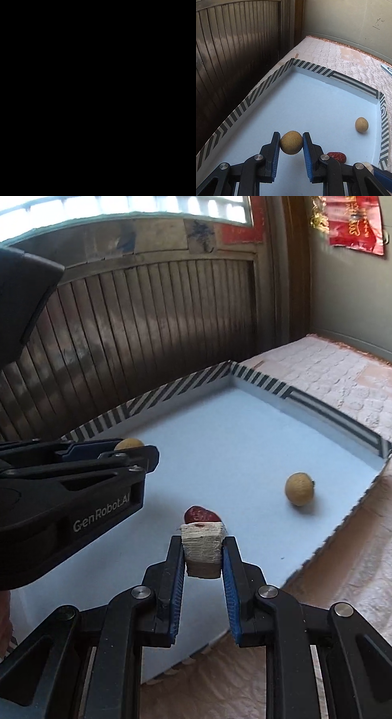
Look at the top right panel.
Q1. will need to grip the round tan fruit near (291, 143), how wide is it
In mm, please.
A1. Best guess: 25 mm.

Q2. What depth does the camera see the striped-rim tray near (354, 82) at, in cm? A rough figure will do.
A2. I'd say 21 cm.

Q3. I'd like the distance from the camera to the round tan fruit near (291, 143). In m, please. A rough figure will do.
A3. 0.11 m, roughly.

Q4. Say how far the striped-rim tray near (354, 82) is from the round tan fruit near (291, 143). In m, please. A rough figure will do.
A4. Roughly 0.19 m.

